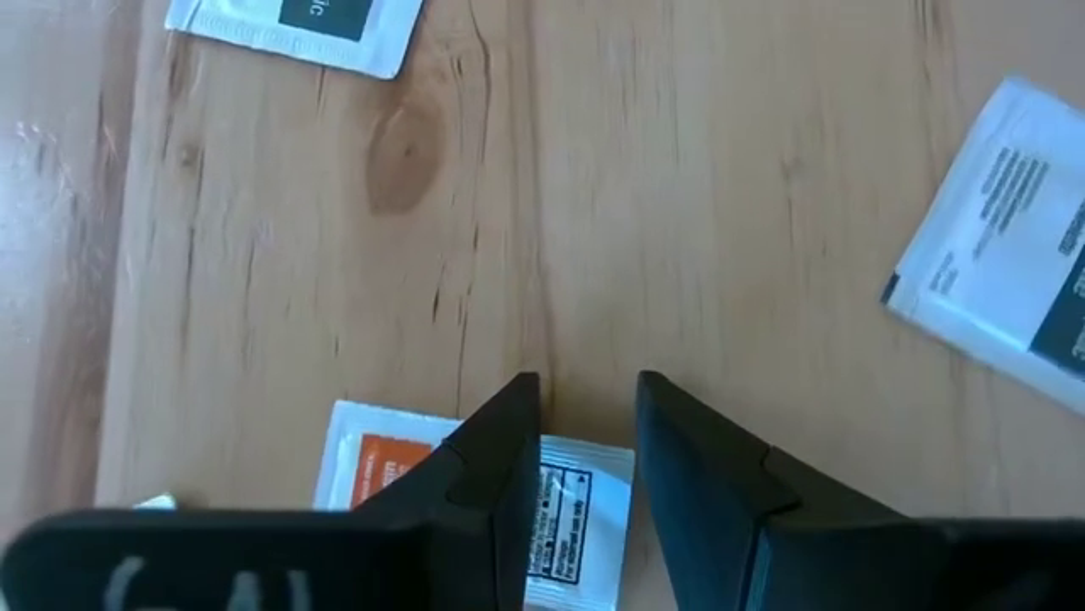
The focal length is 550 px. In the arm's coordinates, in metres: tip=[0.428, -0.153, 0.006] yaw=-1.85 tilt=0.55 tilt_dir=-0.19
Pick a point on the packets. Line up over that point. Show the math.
Packets: pixel (1018, 238)
Spot straight below the gripper: (597, 405)
Error right in the picture ≈ 0.084 m
Error up in the picture ≈ 0.031 m
Picture right, in the arm's axes = (cos(yaw), sin(yaw)) = (cos(-1.85), sin(-1.85)) = (-0.276, -0.961)
Picture up, in the arm's axes = (-sin(yaw), cos(yaw)) = (0.961, -0.276)
Move = error right × picture right + error up × picture up = 0.084 × (-0.276, -0.961) + 0.031 × (0.961, -0.276) = (0.007, -0.089) m
New position = tip + move = (0.428, -0.153) + (0.007, -0.089) = (0.435, -0.242) m
Distance to move = √(0.007² + (-0.089)²) = 0.089 m
Lined up before moving (within 0.02 m)? 0.089 ≥ 0.02, so no
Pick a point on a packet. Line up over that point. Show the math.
Packet: pixel (560, 508)
Spot straight below the gripper: (597, 405)
Error right in the picture ≈ -0.008 m
Error up in the picture ≈ -0.020 m
Picture right, in the arm's axes = (cos(yaw), sin(yaw)) = (cos(-1.85), sin(-1.85)) = (-0.276, -0.961)
Picture up, in the arm's axes = (-sin(yaw), cos(yaw)) = (0.961, -0.276)
Move = error right × picture right + error up × picture up = -0.008 × (-0.276, -0.961) + (-0.020) × (0.961, -0.276) = (-0.017, 0.013) m
New position = tip + move = (0.428, -0.153) + (-0.017, 0.013) = (0.411, -0.140) m
Distance to move = √((-0.017)² + 0.013²) = 0.021 m
Lined up before moving (within 0.02 m)? 0.021 ≥ 0.02, so no
